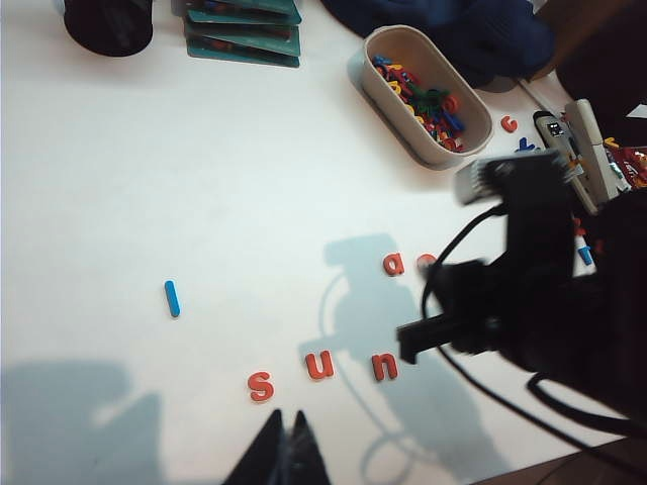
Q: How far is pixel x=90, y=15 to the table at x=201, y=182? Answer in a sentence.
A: That's roughly 196 millimetres.
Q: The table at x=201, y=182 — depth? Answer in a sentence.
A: It's roughly 453 millimetres from the lens.
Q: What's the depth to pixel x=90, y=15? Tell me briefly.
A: 451 millimetres.
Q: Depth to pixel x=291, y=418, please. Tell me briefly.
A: Maybe 397 millimetres.
